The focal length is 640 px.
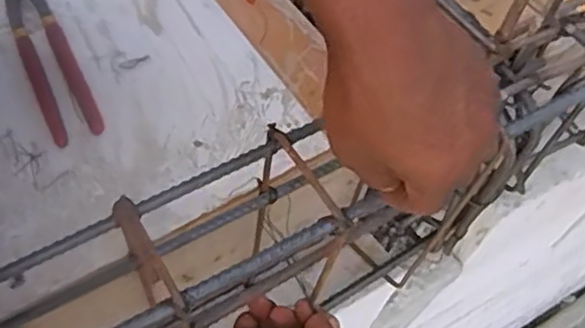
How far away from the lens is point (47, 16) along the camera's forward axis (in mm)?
539

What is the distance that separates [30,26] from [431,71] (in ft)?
1.267

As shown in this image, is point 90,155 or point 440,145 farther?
point 90,155

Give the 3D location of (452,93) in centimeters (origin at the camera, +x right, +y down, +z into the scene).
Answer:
(7.0, -3.2, 30.1)

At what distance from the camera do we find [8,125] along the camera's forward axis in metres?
0.491

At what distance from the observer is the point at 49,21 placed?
0.537 meters

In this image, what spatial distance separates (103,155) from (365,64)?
0.868ft

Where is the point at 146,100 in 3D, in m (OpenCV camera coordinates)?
(-0.122, -0.054, 0.521)

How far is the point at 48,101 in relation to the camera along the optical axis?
50.4 centimetres

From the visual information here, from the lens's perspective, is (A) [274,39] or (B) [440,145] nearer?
(B) [440,145]

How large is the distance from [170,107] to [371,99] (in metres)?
0.255

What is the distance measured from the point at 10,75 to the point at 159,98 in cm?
13.1

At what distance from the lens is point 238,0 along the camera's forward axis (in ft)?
1.920

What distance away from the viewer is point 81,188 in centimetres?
47.0

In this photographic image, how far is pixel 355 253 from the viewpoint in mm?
661

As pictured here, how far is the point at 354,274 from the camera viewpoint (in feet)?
2.137

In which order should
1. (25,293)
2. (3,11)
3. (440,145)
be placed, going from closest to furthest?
(440,145), (25,293), (3,11)

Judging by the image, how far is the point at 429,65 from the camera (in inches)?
11.68

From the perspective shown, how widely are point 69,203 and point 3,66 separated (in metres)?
0.153

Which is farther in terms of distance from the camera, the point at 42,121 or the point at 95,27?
the point at 95,27

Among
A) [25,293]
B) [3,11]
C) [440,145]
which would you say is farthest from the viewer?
[3,11]

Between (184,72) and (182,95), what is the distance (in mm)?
25

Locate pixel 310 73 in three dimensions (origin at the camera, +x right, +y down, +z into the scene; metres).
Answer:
(0.013, -0.077, 0.546)
